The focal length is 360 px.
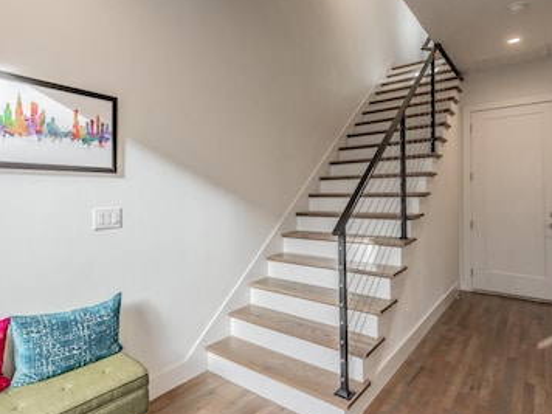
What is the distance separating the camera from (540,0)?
303cm

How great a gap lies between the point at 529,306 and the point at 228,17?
168 inches

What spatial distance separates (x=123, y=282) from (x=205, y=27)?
187 cm

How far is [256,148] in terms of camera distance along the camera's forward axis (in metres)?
3.06

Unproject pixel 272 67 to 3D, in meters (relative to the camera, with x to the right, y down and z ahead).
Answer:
(-0.06, -1.26, 3.23)

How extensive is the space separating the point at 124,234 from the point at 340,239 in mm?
1269

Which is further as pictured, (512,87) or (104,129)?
(512,87)

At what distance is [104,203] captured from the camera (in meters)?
1.99

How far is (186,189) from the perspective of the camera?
2.47 meters

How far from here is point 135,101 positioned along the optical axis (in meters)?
2.10

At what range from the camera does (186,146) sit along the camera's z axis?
8.01ft

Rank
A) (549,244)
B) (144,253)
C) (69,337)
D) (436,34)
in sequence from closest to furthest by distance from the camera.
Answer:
(69,337) < (144,253) < (436,34) < (549,244)

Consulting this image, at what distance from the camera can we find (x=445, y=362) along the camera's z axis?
2.88 metres

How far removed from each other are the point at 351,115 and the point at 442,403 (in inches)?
126

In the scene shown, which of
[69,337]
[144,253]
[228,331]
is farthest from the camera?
[228,331]

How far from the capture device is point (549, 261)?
14.2 feet

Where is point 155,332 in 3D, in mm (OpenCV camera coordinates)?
(-789, 804, 2302)

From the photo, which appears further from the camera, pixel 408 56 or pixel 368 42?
pixel 408 56

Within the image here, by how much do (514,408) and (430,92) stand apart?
9.80ft

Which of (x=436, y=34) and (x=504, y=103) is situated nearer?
(x=436, y=34)

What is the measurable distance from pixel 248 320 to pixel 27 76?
6.75ft

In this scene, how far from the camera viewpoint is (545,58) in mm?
4320

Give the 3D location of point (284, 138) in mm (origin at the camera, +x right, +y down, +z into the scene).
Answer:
(54, -646, 3400)
